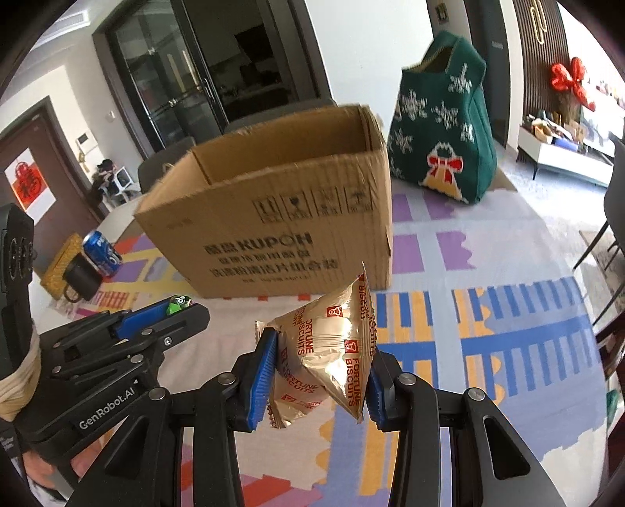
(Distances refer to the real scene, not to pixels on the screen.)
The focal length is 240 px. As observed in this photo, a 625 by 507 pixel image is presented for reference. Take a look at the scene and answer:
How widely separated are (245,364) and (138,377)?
0.049 m

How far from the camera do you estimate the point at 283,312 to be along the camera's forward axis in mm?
250

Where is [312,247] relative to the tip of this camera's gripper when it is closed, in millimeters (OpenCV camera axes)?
(-4, -54, 65)

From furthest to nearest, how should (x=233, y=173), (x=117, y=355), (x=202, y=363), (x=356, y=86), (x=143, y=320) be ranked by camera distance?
(x=356, y=86)
(x=233, y=173)
(x=202, y=363)
(x=143, y=320)
(x=117, y=355)

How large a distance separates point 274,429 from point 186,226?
192mm

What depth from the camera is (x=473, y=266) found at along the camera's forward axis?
0.748ft

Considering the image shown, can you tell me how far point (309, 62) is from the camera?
3.037 ft

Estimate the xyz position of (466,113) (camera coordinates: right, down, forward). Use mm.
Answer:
(186, -192, 207)

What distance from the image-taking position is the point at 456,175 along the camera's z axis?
25.7 cm

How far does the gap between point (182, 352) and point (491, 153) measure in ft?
1.569

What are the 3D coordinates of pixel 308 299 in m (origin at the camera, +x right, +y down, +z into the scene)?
(-0.008, 0.033, 0.255)

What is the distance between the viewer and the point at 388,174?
0.147 metres

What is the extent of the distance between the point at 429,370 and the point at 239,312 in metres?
0.209

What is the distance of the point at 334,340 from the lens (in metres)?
0.091

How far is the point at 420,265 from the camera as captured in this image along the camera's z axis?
0.248 metres

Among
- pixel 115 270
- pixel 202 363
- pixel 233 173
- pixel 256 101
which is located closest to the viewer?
pixel 202 363

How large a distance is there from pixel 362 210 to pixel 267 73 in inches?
144.24

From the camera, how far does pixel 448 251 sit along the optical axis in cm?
25.0

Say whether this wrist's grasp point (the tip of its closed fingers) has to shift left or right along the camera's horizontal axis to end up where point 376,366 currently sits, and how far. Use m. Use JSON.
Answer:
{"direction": "right", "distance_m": 0.021}

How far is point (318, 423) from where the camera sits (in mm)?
170

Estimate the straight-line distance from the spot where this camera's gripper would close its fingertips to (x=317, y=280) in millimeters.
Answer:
105

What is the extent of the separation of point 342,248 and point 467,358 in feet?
0.488

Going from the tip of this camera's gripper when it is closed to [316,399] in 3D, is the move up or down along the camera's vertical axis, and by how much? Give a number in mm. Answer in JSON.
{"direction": "down", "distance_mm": 23}

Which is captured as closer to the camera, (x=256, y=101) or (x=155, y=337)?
(x=155, y=337)

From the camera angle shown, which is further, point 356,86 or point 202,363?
point 356,86

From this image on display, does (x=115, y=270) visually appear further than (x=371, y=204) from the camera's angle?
Yes

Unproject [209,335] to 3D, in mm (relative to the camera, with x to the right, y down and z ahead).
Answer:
(-124, 78, 252)
